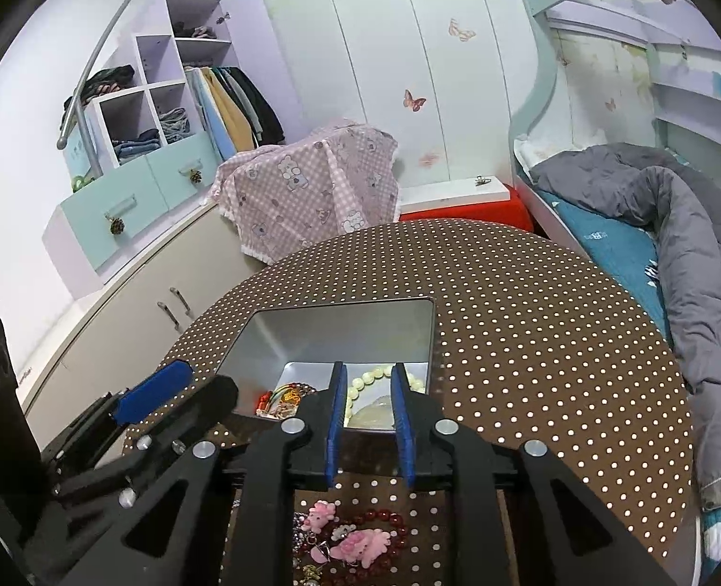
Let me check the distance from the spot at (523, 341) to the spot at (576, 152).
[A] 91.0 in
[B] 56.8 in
B
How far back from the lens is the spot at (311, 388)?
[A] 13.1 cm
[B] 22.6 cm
B
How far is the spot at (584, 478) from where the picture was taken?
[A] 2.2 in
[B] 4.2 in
B
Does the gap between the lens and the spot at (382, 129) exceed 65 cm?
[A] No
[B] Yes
B
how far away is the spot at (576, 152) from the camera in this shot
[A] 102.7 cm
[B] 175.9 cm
A
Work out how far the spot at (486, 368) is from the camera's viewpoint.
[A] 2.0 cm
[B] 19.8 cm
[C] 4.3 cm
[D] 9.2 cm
B
